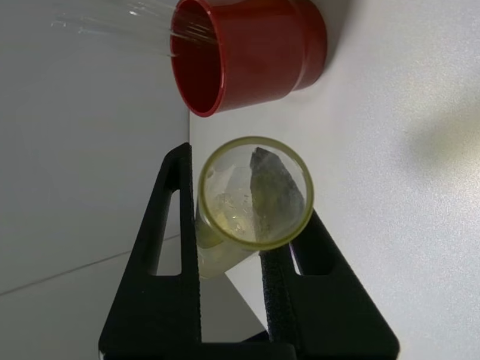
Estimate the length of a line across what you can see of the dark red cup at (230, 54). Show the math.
True size ≈ 11.4 cm
Edges: (172, 56), (326, 51)
Size in pixels = √((326 − 172)² + (56 − 51)²) = 154 px
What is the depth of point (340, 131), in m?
0.28
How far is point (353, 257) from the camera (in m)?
0.30
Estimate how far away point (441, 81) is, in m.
0.20
